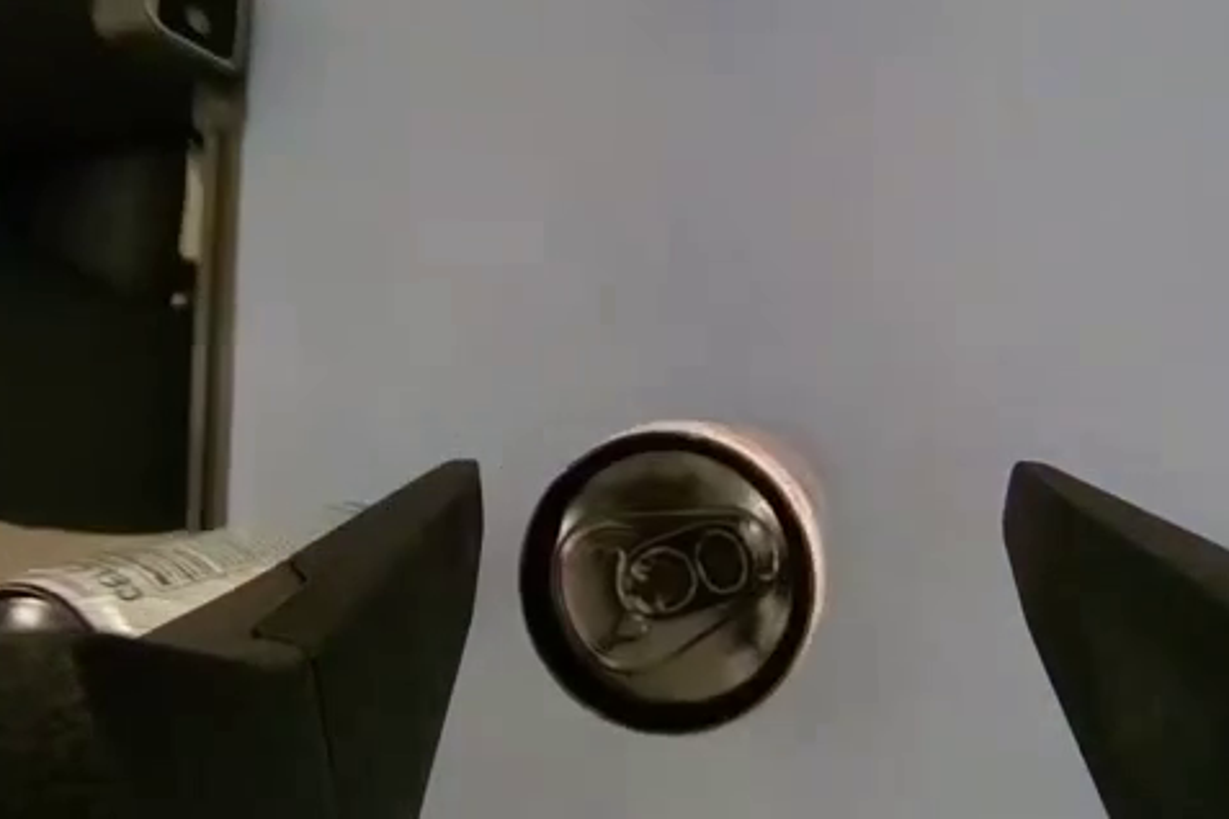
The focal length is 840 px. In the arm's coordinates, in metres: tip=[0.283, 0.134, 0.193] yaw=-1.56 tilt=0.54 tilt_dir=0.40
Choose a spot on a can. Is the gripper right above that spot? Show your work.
Can: at (671, 562)
Spot straight below the gripper: (792, 494)
Gap right in the image ≈ -0.022 m
Gap up in the image ≈ -0.013 m
Image right, in the arm's axes = (cos(yaw), sin(yaw)) = (cos(-1.56), sin(-1.56)) = (0.011, -1.000)
Image up, in the arm's axes = (-sin(yaw), cos(yaw)) = (1.000, 0.011)
Move = gap right × image right + gap up × image up = -0.022 × (0.011, -1.000) + (-0.013) × (1.000, 0.011) = (-0.013, 0.022) m
New position = tip + move = (0.283, 0.134) + (-0.013, 0.022) = (0.270, 0.156) m
Distance to move = √((-0.013)² + 0.022²) = 0.026 m
Lined up (within 0.02 m)? 0.026 ≥ 0.02, so no
